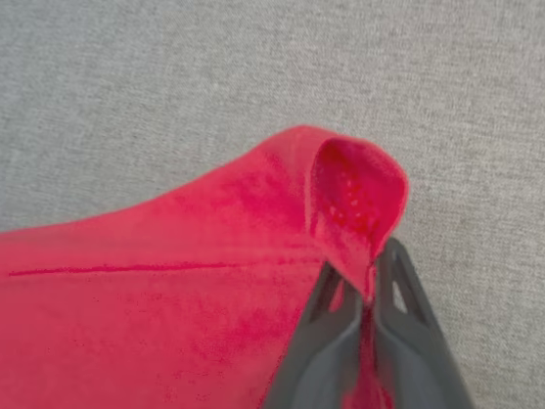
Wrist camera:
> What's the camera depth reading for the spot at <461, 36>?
approximately 185 mm
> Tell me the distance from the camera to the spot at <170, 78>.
approximately 219 mm
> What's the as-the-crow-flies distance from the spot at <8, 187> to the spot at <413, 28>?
approximately 189 mm
